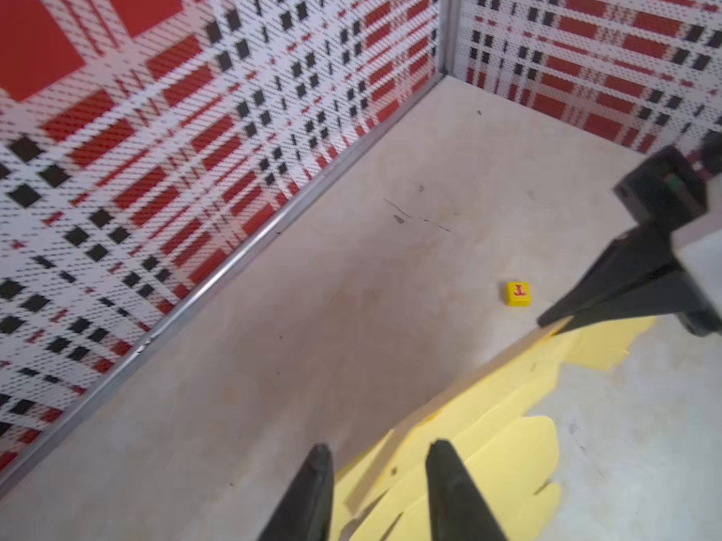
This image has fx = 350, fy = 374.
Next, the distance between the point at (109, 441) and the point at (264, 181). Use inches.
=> Best guess: 16.3 in.
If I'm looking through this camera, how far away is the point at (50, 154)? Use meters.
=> Looks like 0.364 m.
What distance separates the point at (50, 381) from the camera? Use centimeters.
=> I'd say 49.3 cm.
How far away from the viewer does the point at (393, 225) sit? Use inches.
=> Looks like 23.3 in.
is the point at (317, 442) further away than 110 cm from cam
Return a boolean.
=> false
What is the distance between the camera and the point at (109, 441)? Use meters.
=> Close to 0.475 m.
